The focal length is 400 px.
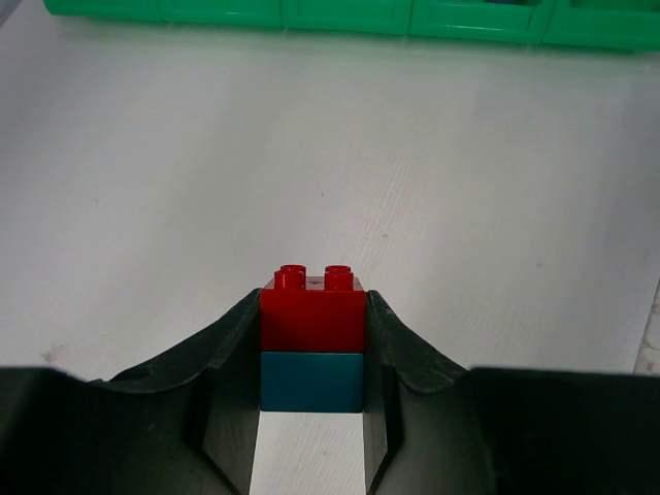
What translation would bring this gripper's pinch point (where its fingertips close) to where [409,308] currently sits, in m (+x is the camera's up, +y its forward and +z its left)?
(-0.029, 0.185, -0.075)

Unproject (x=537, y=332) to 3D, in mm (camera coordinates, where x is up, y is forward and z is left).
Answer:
(-64, 324, -171)

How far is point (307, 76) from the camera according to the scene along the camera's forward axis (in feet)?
1.30

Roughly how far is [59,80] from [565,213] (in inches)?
20.08

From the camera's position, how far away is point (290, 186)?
1.207 feet

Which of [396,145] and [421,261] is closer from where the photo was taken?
[421,261]

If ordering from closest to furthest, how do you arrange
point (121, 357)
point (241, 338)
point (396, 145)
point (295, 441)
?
point (241, 338) → point (295, 441) → point (121, 357) → point (396, 145)

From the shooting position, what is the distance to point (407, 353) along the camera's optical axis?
0.290 ft

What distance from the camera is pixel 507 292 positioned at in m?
0.33

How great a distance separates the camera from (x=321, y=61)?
0.40 m

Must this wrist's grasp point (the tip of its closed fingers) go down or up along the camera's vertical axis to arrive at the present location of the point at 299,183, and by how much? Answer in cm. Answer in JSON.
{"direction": "up", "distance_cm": 8.1}

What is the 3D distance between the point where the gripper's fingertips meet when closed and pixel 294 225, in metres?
0.21

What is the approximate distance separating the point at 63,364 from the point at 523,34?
1.632 feet

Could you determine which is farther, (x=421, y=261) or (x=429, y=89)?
(x=429, y=89)

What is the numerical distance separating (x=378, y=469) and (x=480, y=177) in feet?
1.06

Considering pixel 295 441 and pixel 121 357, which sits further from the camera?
pixel 121 357

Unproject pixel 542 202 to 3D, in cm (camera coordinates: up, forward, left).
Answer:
(4.5, 35.1, -19.0)

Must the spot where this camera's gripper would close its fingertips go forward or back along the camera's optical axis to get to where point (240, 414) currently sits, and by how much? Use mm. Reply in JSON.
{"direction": "back", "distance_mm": 49}

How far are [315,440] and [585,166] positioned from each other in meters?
0.33

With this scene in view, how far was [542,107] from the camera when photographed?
0.37m

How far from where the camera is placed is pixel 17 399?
0.03 metres

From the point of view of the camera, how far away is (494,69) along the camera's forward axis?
387 mm

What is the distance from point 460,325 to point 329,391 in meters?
0.23

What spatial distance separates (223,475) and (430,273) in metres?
0.28

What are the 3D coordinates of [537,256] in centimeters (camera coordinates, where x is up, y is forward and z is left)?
(-0.2, 33.9, -17.9)

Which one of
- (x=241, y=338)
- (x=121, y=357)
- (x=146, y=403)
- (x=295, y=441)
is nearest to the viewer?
(x=146, y=403)

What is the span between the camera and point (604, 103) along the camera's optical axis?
37.2 centimetres
